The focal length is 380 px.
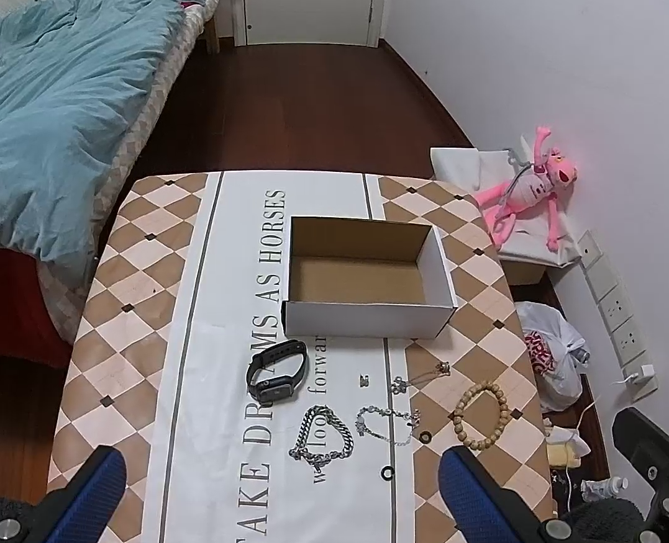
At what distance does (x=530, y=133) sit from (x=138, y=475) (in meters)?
1.314

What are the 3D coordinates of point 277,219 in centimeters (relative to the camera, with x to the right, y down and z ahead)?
(-7.8, -7.4, 53.2)

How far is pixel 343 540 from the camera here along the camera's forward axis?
0.294m

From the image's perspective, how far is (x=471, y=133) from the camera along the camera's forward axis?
1447 millimetres

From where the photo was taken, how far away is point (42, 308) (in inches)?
19.05

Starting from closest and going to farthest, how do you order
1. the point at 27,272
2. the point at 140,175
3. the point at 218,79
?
the point at 27,272, the point at 140,175, the point at 218,79

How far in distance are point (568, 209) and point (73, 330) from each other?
1.213 meters

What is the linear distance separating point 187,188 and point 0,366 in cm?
78.7

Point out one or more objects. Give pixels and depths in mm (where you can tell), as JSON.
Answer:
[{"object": "black smartwatch", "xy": [277, 372], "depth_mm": 394}, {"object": "thick silver chain", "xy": [318, 444]}, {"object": "wooden bead bracelet", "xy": [482, 417]}, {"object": "tiny earring", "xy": [364, 378], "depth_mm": 400}, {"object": "fine necklace", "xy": [420, 378]}, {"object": "thin silver bracelet", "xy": [386, 425]}]

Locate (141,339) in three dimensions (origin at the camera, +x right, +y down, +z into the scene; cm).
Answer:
(-22.1, 7.4, 39.5)

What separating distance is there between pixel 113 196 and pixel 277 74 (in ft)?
5.176

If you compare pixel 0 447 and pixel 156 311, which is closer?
pixel 156 311

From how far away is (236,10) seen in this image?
6.408ft

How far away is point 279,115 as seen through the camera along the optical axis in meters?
1.569

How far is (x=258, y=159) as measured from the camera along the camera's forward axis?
1.353 meters

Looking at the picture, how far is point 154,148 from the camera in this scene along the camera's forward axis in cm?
136.2

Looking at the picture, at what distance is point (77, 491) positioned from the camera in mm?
66

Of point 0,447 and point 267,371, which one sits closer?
point 267,371
